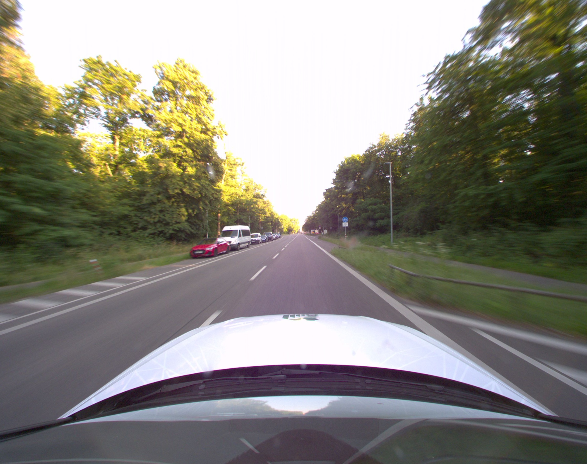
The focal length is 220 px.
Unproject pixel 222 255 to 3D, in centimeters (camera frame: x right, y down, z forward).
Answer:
(-552, 177, 1609)

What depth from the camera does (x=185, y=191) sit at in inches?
862

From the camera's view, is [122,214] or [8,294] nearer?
[8,294]

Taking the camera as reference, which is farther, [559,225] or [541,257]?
[559,225]

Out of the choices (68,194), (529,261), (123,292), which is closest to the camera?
(123,292)

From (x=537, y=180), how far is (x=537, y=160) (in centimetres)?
167

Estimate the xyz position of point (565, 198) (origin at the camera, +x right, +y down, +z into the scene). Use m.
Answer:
(13.11, -1.58, 10.75)

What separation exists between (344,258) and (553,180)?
37.7 ft

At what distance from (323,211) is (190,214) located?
50.1 m

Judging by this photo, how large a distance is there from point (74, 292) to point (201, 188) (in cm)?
1771

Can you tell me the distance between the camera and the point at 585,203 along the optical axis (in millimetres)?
10783

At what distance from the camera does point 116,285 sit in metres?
7.24

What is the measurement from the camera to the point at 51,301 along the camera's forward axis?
223 inches

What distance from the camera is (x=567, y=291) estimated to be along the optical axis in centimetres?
468

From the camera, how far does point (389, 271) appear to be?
6115 millimetres

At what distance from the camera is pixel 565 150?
9.78 m

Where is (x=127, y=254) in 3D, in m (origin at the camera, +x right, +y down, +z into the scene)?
(-12.28, 1.68, 15.83)

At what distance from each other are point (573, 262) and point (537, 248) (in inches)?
63.5

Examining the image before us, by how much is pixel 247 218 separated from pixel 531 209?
4749 cm

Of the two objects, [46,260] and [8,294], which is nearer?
[8,294]

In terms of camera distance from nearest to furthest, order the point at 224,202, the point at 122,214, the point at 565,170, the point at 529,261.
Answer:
the point at 529,261, the point at 565,170, the point at 122,214, the point at 224,202

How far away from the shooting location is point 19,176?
10.7 m

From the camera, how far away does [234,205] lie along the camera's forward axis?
1854 inches
